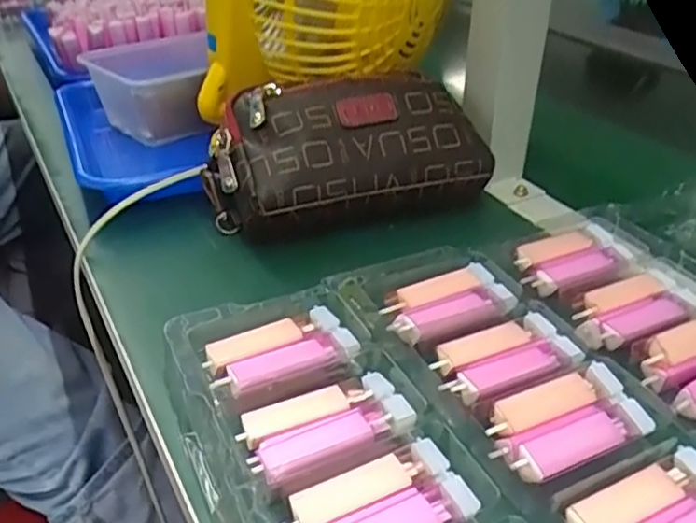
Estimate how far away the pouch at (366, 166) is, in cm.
45.6
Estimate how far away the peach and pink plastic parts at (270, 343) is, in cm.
33.6
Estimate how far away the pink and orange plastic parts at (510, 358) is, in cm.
33.9
